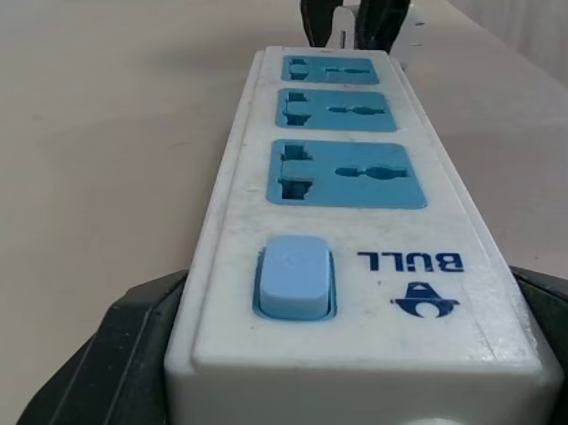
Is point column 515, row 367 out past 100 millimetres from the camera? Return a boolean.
false

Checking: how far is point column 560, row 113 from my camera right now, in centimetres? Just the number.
27.2

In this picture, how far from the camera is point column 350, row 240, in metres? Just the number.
0.100

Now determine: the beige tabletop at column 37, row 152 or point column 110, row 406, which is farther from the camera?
beige tabletop at column 37, row 152

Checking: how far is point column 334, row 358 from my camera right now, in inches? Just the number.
2.9

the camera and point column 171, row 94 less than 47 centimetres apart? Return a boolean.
true

